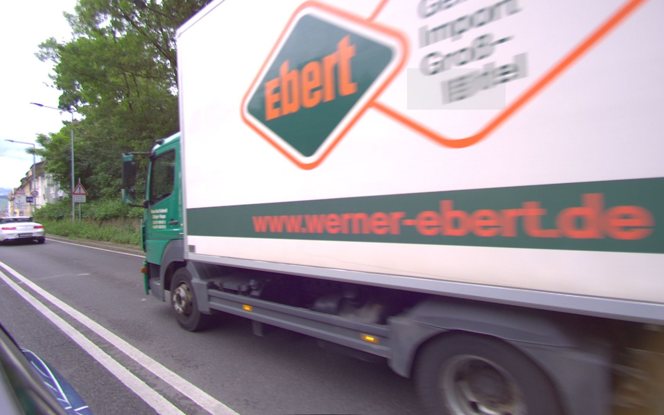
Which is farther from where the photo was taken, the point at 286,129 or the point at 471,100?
the point at 286,129

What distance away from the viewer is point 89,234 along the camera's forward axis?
61.5 feet

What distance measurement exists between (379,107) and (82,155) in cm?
3176

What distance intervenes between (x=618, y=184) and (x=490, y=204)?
508 millimetres

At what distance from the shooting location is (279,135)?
277 centimetres

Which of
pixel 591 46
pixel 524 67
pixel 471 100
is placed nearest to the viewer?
pixel 591 46

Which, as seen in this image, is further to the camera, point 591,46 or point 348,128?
point 348,128

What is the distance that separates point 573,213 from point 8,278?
35.4 feet

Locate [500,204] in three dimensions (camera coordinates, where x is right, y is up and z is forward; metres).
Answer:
(0.87, 0.01, 1.73)

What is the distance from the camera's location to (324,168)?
2503 mm

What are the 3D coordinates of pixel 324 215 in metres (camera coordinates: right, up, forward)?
(-0.01, -0.06, 2.44)

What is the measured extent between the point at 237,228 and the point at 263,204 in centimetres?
86

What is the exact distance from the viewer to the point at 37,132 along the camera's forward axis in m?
25.0

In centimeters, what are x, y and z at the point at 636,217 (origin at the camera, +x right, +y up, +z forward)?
(124, -4, 139)

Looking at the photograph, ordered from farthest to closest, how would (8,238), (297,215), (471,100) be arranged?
(8,238) → (297,215) → (471,100)

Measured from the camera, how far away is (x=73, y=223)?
67.5ft

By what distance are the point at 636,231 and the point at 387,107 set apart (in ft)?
4.30

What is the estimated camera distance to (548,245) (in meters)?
1.59

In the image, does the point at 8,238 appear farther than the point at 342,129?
Yes

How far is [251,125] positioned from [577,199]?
7.91 ft

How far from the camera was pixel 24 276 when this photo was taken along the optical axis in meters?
8.12

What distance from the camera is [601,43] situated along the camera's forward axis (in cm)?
145

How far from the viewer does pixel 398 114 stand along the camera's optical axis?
81.2 inches
